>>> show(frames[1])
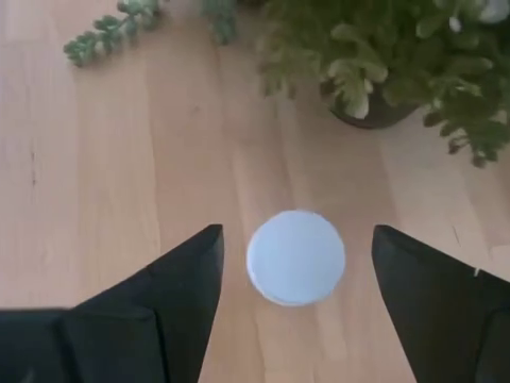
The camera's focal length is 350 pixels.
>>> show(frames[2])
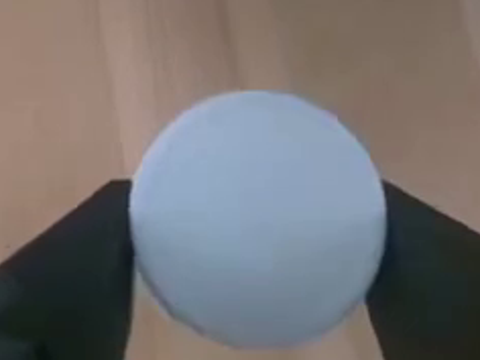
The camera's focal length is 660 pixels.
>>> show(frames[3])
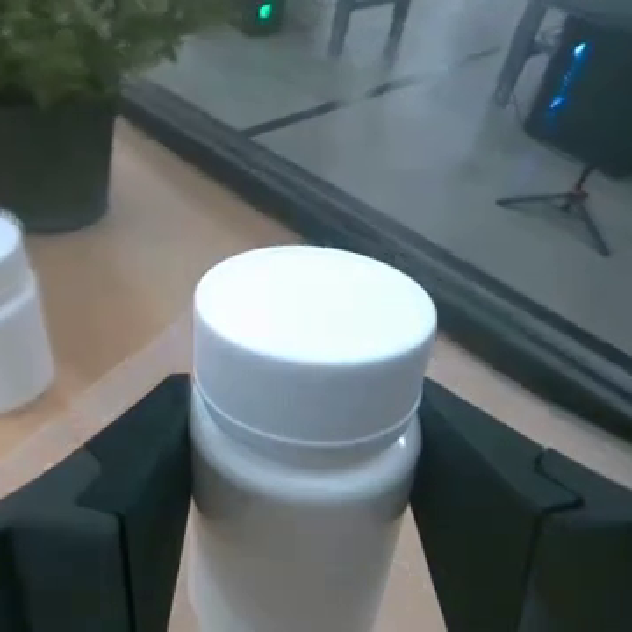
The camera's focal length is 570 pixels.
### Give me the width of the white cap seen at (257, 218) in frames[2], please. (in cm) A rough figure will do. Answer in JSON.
{"estimate_cm": 4}

